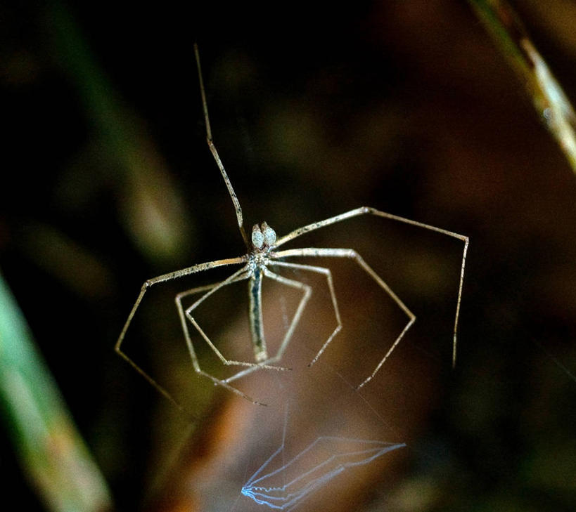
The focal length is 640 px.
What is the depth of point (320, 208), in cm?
10.0
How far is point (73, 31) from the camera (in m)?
0.081
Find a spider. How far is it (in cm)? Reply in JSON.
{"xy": [261, 269], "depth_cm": 8.2}
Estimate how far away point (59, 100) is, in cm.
8.6
